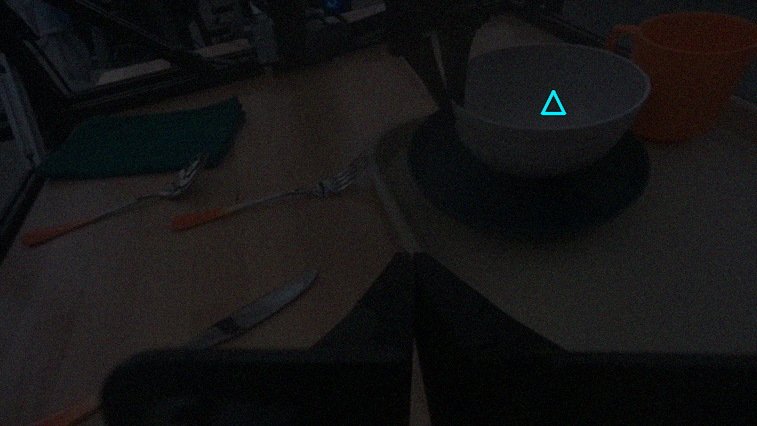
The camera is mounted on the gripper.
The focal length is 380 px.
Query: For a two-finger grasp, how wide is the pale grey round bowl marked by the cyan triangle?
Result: 13.0 centimetres
